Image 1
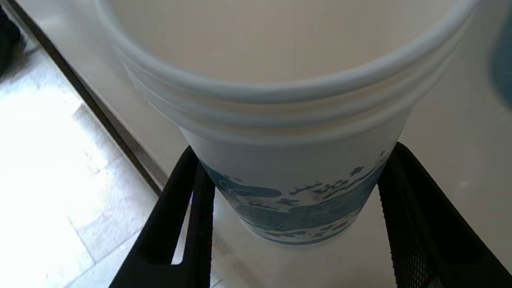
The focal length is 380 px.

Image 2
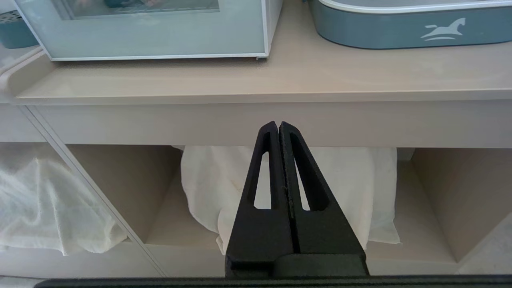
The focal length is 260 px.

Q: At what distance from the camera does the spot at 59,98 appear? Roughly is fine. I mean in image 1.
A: ~1716 mm
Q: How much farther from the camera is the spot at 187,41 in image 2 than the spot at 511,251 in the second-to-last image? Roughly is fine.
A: 188 mm
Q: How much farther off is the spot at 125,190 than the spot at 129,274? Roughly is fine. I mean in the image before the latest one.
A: ~1290 mm
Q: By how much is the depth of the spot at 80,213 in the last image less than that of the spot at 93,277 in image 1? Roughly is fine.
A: 470 mm
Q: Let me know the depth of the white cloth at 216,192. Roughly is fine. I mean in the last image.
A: ~656 mm
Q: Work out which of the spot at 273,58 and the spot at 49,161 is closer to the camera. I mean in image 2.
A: The spot at 273,58
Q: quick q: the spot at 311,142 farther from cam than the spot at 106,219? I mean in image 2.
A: No
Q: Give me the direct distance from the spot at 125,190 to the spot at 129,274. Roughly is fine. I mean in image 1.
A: ~1372 mm
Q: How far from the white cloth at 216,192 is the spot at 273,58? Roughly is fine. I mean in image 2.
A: ~377 mm
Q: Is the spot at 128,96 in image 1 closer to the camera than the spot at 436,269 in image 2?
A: Yes
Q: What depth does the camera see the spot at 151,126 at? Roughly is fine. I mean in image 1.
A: ~301 mm
